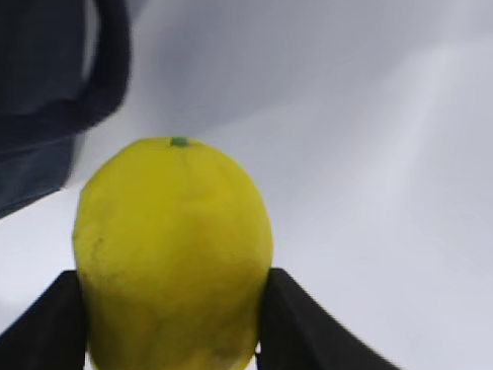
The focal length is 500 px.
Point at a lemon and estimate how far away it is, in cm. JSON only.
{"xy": [174, 233], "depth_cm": 10.3}
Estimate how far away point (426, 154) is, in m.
0.19
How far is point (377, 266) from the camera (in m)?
0.21
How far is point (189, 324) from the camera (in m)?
0.10
